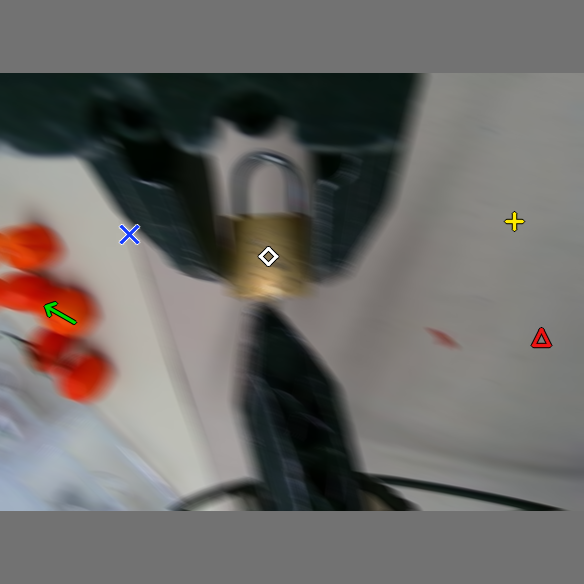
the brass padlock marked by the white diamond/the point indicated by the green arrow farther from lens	the point indicated by the green arrow
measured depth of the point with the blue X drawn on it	10 inches
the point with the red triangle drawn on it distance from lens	7 inches
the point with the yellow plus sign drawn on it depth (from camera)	7 inches
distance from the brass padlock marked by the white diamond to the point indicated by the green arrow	11 inches
